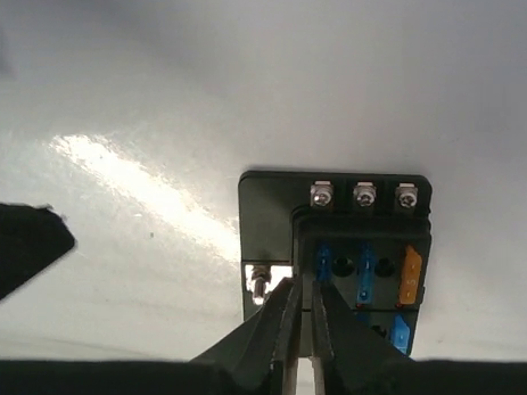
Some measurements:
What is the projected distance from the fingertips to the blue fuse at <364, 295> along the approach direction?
~6 millimeters
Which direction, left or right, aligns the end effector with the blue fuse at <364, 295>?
Right
